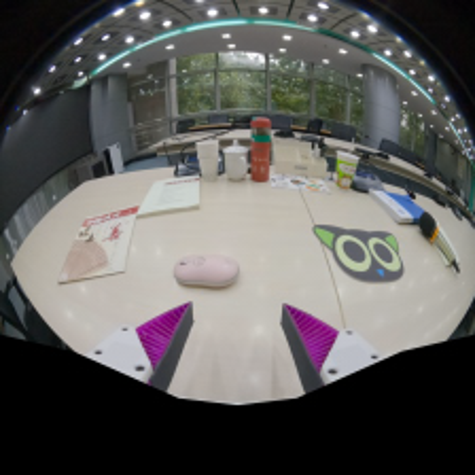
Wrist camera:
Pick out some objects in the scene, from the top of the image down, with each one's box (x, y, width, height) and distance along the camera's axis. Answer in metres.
red bottle: [250, 117, 21, 65], 0.508 m
white lidded mug: [223, 140, 25, 40], 0.562 m
white lidded mug: [197, 140, 21, 40], 0.550 m
beige box: [274, 142, 53, 36], 0.671 m
green white cup: [337, 151, 21, 38], 0.514 m
colorful sticker sheet: [269, 174, 62, 19], 0.621 m
white paper notebook: [138, 176, 61, 40], 0.536 m
red white booklet: [59, 206, 79, 76], 0.351 m
cat face mouse pad: [314, 225, 89, 57], 0.320 m
pink computer mouse: [174, 254, 66, 34], 0.275 m

